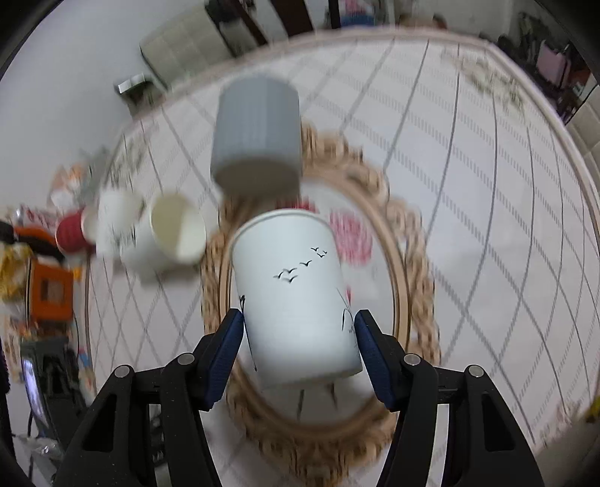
What's the camera depth reading for the grey ribbed cup seen at (x=259, y=138)? Tell me briefly. -> 15.6 centimeters, roughly.
which is deeper the open white cup seen at (x=168, y=232) or the white paper cup seen at (x=293, y=295)
Answer in a sentence. -> The farther one is the open white cup.
Teleop here, how wide is the white paper cup seen at (x=293, y=295) so I can set the jaws? Tell me briefly. -> Something like 5.4 centimeters.
